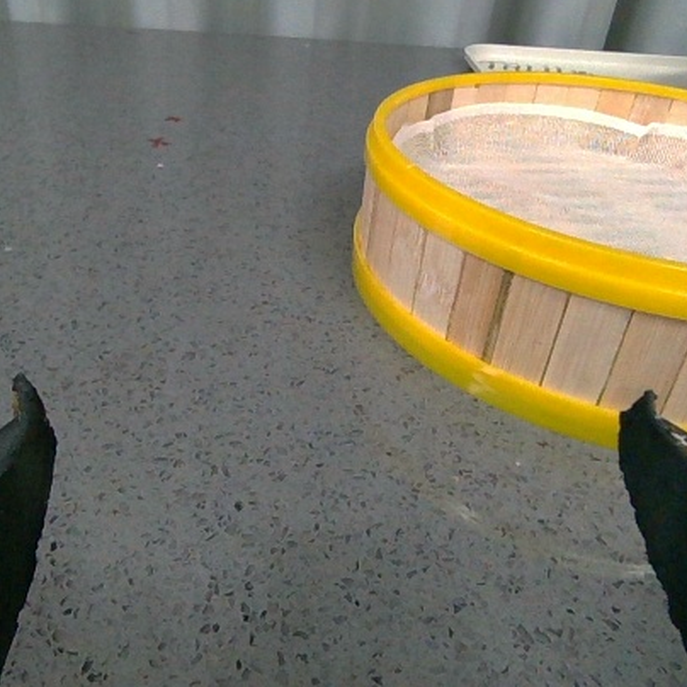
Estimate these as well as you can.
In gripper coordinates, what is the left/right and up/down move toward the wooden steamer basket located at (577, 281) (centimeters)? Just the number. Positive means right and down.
8, 3
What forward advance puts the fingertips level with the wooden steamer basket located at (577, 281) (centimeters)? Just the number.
9
